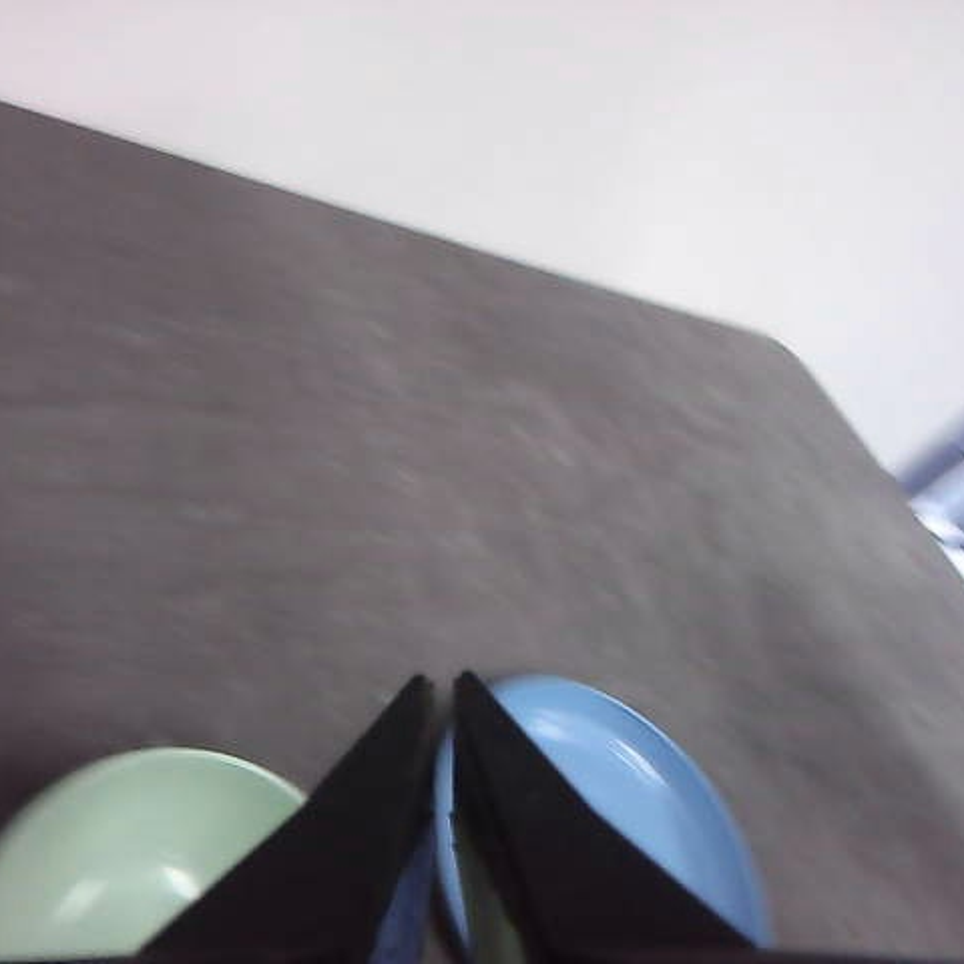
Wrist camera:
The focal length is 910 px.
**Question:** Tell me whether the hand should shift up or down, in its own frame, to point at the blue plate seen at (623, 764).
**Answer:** Down.

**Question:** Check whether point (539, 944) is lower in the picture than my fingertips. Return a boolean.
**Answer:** True.

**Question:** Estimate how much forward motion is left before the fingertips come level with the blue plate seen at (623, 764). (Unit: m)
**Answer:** Approximately 0.333 m.

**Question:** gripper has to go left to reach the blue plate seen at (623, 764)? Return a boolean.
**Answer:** False

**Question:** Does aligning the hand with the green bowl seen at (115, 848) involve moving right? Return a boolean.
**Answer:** False

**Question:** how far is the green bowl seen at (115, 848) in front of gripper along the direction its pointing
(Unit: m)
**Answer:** Approximately 0.169 m.

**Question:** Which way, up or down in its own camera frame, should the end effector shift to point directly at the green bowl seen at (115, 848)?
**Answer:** Down.

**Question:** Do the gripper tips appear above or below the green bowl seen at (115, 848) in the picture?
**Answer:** Above.

